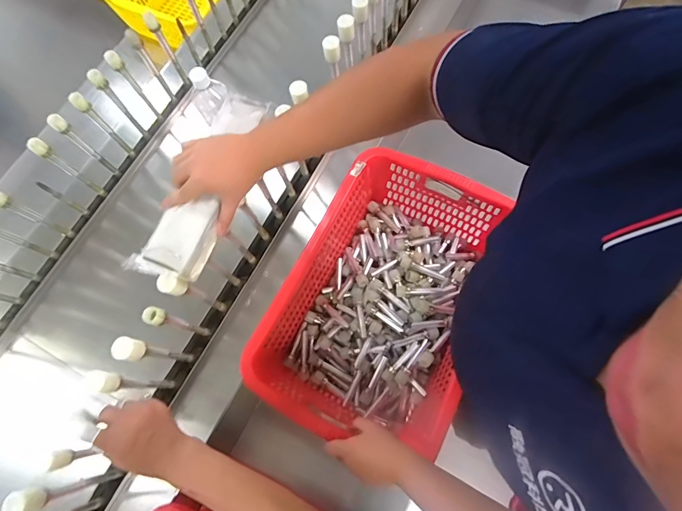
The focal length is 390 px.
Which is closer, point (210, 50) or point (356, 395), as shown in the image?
point (356, 395)

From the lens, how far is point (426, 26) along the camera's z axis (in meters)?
1.420

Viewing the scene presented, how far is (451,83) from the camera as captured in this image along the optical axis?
0.370 meters

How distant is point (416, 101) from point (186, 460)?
0.522 m

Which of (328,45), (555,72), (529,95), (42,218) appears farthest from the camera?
(42,218)

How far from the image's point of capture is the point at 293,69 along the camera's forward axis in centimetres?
104.8

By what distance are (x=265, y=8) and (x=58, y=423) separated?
1101 millimetres

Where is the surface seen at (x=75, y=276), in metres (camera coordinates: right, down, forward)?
(-0.552, 0.044, 0.808)

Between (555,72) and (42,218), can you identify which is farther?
(42,218)

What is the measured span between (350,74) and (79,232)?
63.9 centimetres

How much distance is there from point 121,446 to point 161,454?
0.047 metres

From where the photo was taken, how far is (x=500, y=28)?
1.185 feet

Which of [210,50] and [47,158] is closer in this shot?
[47,158]

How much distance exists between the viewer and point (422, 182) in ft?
2.556

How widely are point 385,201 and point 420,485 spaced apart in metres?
0.557

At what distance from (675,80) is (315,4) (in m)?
1.088

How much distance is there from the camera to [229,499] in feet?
1.545

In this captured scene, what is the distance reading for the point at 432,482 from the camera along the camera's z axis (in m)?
0.535

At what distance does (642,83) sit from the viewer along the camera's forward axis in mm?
225

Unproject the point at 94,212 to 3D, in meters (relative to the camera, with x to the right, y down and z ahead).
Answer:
(-0.488, -0.085, 0.770)

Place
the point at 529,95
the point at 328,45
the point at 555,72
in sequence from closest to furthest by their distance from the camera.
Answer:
the point at 555,72 < the point at 529,95 < the point at 328,45

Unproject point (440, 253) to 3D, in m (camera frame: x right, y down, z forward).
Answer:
(0.215, -0.004, 0.835)

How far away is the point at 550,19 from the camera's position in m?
1.255
